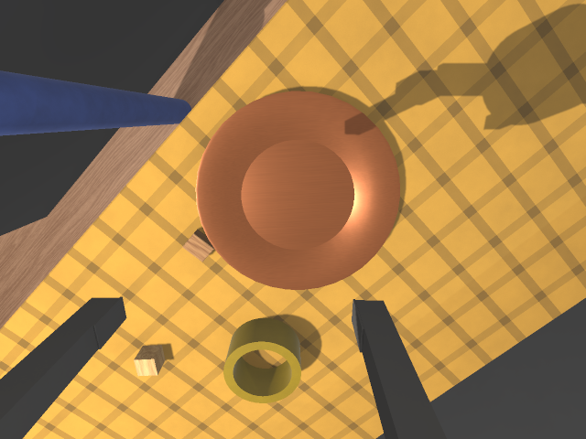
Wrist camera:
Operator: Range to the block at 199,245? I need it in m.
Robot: 0.379 m or so.
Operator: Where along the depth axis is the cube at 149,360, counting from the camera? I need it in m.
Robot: The cube at 149,360 sits about 0.420 m away.
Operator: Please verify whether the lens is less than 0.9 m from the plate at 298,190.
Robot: yes
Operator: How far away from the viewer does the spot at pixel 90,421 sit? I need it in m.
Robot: Its depth is about 0.490 m.
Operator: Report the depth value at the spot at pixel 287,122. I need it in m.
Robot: It's 0.342 m away.
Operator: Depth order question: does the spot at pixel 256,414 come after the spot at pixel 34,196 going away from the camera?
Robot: no
